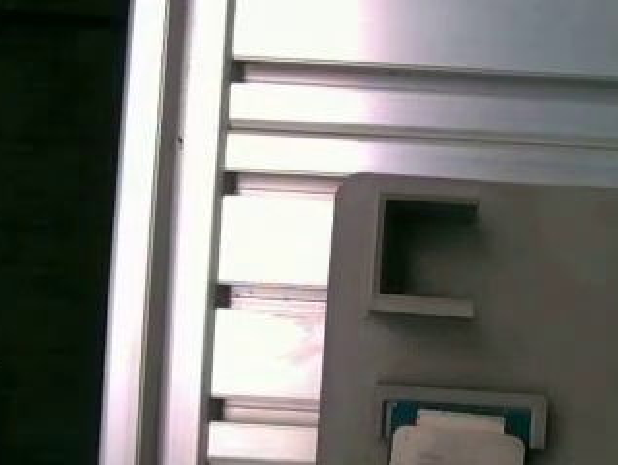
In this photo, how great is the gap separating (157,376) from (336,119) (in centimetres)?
11.1

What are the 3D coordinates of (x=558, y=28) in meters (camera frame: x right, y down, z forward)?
(0.089, -0.073, 0.269)

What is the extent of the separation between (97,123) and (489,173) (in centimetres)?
98.2

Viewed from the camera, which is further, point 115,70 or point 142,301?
point 115,70

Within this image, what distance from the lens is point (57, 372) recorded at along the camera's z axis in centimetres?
114.0

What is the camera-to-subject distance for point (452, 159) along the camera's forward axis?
270 millimetres

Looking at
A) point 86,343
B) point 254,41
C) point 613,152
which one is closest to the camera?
point 613,152

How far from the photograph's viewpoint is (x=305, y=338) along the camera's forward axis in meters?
0.27

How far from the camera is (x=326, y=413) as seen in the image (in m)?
0.26

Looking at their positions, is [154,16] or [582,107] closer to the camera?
[582,107]

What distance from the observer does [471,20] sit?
27.4 cm

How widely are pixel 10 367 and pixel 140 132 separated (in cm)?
96.7

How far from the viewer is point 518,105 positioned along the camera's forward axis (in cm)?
26.9

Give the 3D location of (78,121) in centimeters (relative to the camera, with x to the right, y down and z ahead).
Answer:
(-32.7, -15.8, 117.4)

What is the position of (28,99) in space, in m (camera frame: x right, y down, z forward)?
(-0.400, -0.189, 1.187)

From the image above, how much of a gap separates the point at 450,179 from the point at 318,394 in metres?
0.09

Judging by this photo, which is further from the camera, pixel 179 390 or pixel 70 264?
pixel 70 264

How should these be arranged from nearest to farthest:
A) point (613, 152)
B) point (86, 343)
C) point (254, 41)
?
point (613, 152), point (254, 41), point (86, 343)

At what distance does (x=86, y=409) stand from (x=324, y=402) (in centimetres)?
94.5

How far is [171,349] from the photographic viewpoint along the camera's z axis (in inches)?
10.92

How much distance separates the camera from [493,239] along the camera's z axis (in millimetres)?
259

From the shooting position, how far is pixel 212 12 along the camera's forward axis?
11.28 inches
